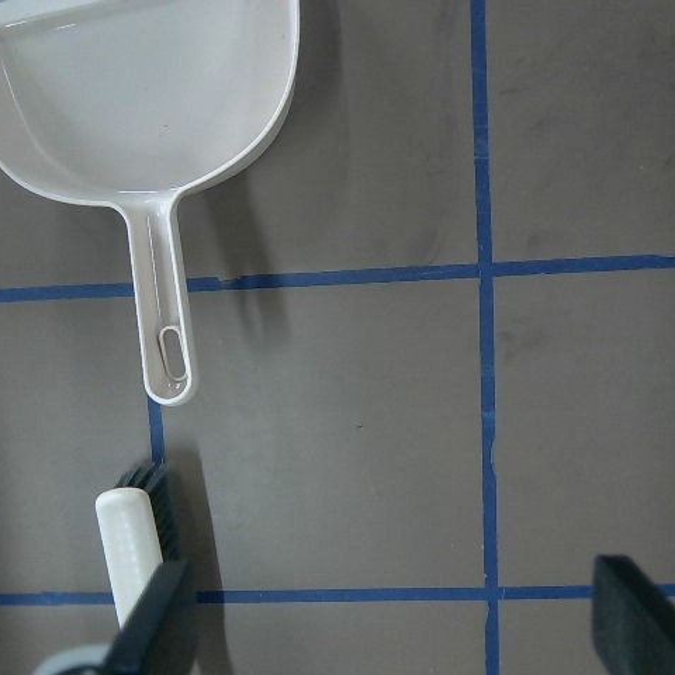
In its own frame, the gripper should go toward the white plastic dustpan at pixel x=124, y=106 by 16.7 cm to the left and 19.3 cm up.
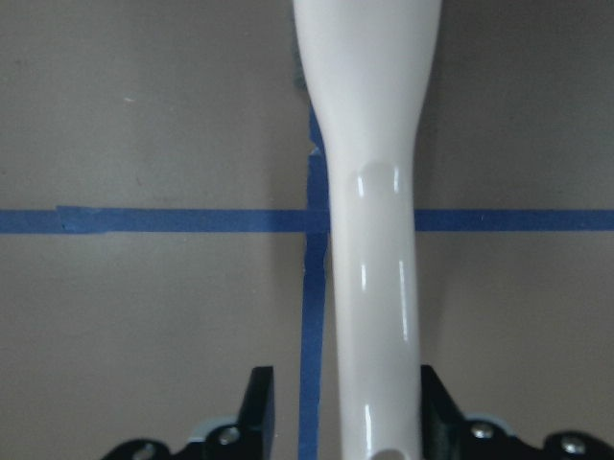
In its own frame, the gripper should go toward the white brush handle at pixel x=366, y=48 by 0.2 cm to the right and 10.9 cm up.
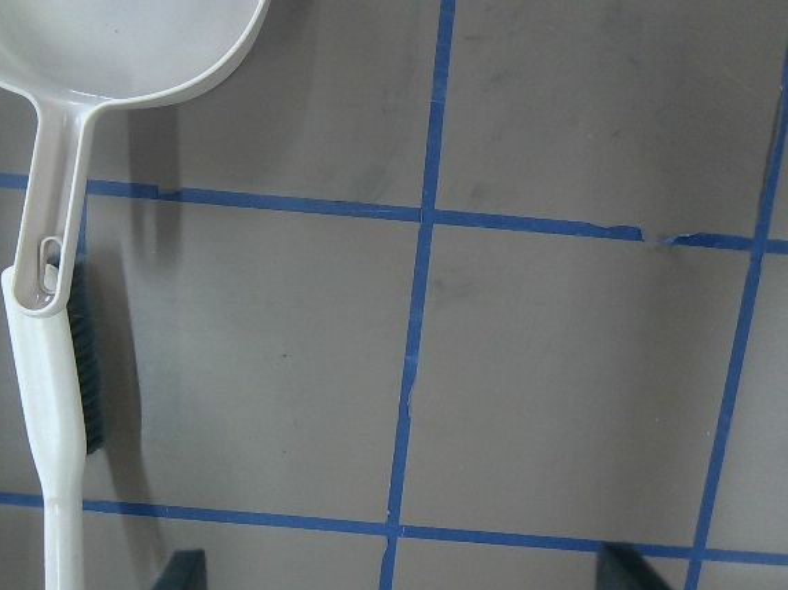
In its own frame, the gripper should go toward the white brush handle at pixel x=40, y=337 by 21.2 cm to the left and 3.0 cm up.
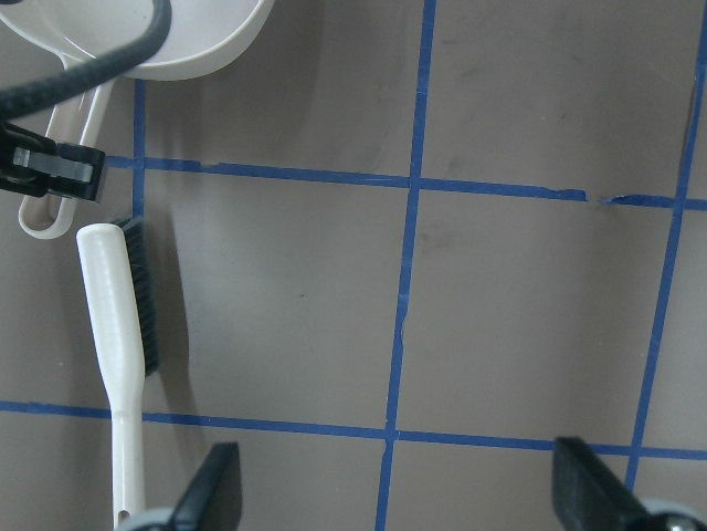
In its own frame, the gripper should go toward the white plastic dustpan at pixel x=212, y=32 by 13.5 cm to the left and 22.9 cm up.
